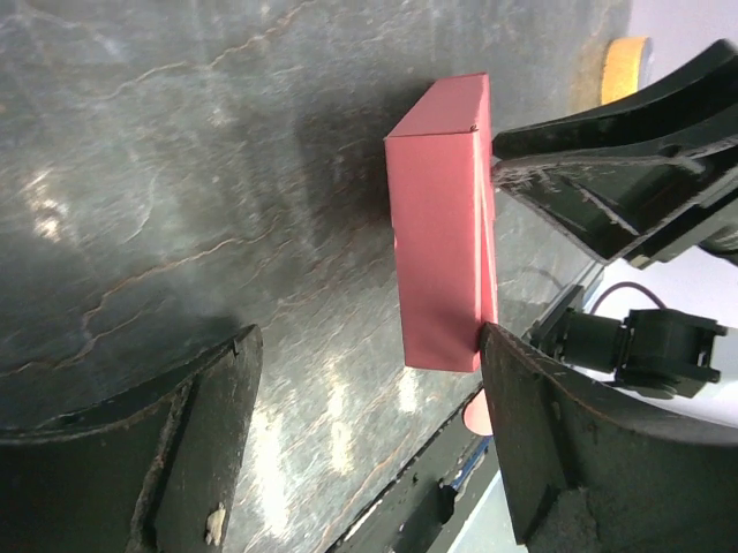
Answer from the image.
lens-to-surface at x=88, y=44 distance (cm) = 10.2
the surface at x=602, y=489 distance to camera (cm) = 6.9
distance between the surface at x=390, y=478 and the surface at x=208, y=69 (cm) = 22.5
